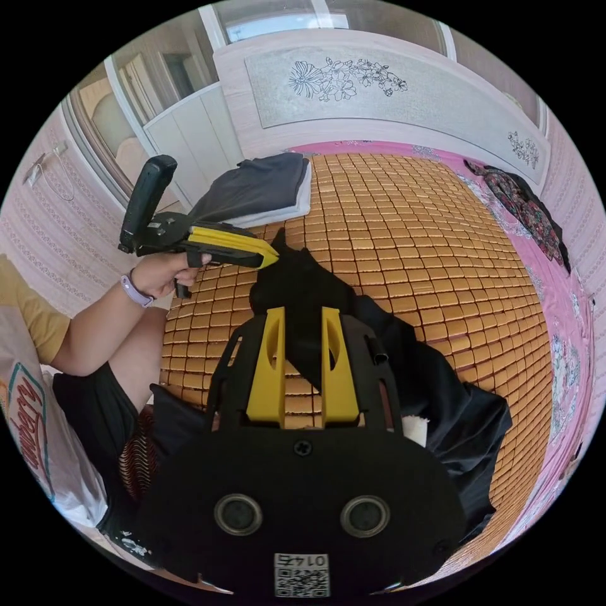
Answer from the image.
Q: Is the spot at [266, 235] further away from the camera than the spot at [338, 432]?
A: Yep
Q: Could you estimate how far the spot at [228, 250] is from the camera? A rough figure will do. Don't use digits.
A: Nineteen centimetres
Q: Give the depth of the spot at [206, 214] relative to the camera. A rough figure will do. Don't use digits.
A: Thirty-four centimetres
